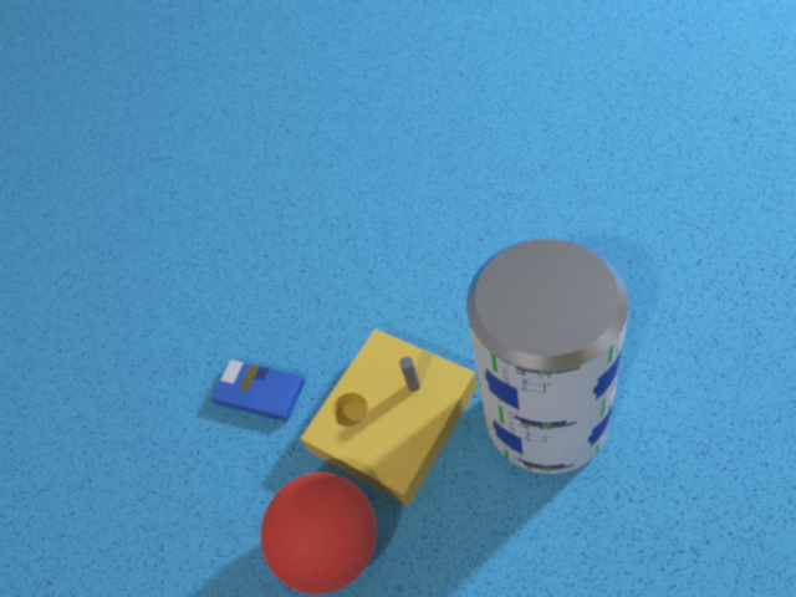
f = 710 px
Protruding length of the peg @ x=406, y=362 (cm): 2.7 cm
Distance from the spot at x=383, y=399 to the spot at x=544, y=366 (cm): 13.8 cm
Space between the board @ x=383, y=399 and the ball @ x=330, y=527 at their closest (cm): 1.1 cm
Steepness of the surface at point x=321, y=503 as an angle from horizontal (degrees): 21 deg
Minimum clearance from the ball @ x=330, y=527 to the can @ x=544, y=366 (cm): 7.3 cm
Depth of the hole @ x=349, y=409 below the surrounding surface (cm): 1.2 cm
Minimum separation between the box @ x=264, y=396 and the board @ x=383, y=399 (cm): 2.2 cm
